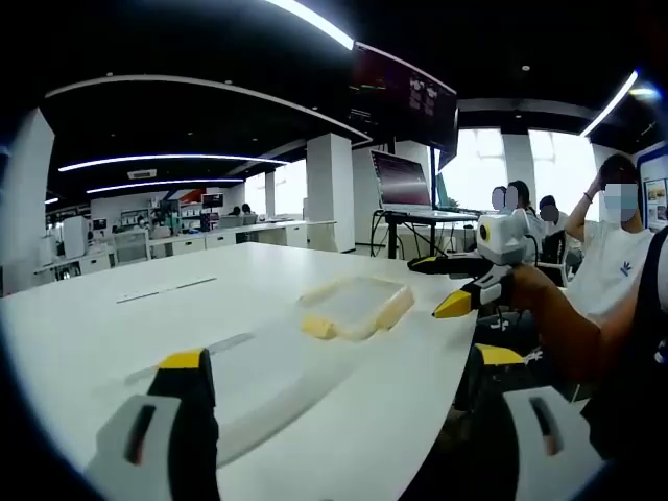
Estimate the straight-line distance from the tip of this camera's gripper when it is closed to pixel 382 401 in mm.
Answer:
93

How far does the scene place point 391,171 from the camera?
2.714ft

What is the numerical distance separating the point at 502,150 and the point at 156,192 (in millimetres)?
8863

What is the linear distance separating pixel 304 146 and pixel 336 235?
2594 mm

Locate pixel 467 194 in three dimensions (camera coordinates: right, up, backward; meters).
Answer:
(2.579, 1.108, -3.831)

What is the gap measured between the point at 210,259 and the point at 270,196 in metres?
5.650

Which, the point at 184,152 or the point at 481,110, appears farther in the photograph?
the point at 184,152

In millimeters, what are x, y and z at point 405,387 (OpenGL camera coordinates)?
(60, -127, -167)

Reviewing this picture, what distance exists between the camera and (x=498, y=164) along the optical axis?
3.305 meters

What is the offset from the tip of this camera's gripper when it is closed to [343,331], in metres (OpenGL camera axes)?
(0.008, -0.055, -0.147)

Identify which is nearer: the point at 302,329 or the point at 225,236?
the point at 302,329

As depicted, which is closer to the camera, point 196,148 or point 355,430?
point 355,430

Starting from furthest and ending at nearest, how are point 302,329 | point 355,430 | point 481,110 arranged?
point 481,110 > point 302,329 > point 355,430

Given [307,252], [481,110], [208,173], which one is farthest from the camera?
[208,173]

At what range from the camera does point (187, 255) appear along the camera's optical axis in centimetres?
87.3

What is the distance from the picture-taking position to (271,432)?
118 mm

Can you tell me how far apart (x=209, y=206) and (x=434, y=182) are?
512.2 cm

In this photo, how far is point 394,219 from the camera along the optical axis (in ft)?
2.670

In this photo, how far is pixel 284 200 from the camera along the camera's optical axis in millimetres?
6051

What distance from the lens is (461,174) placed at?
3827mm

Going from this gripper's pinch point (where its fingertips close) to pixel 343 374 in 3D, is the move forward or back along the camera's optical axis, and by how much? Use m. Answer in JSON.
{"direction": "forward", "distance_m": 0.070}

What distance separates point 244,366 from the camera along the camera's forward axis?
0.650 ft

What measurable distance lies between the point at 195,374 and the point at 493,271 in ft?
1.046

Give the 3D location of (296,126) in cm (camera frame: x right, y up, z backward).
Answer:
(-86.3, 247.9, -391.3)

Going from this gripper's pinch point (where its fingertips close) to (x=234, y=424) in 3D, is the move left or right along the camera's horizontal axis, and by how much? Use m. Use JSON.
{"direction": "left", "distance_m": 0.082}

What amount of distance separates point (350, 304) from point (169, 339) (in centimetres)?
29.4

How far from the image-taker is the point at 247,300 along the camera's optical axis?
0.387 m
